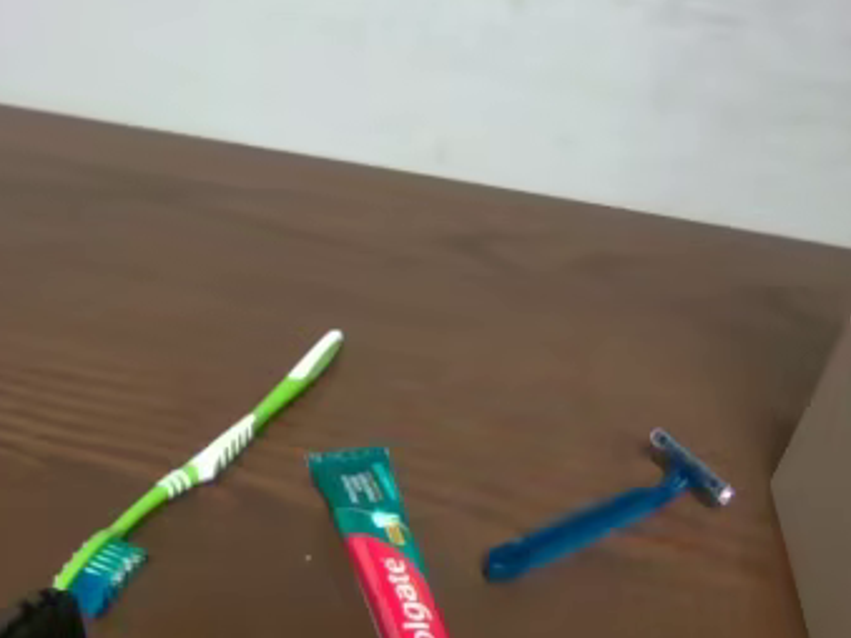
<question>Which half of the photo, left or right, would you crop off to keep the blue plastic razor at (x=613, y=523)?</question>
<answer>left</answer>
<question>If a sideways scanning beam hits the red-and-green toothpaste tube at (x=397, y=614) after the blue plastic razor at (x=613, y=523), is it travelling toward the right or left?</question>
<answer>left</answer>
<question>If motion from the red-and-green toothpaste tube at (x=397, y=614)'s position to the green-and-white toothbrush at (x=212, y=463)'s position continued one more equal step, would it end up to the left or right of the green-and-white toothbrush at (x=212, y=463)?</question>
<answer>left</answer>
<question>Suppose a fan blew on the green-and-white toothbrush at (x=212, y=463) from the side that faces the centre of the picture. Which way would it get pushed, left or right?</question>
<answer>left</answer>
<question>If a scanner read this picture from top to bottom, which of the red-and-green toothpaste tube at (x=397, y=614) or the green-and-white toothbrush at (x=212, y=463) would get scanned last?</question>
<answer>the red-and-green toothpaste tube</answer>
